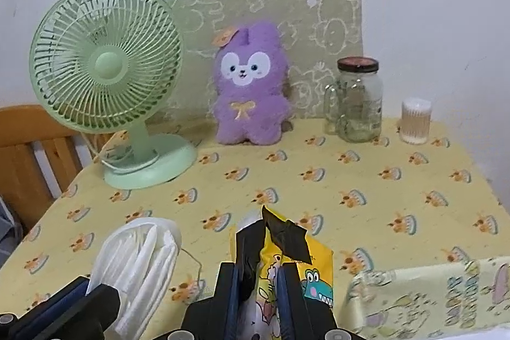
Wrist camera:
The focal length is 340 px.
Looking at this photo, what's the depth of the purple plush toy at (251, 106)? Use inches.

Its depth is about 22.1 inches.

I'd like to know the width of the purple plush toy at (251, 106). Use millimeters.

Just about 121 millimeters.

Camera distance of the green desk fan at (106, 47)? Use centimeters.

Approximately 35.8 centimeters.

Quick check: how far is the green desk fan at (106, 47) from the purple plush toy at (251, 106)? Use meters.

About 0.272 meters.

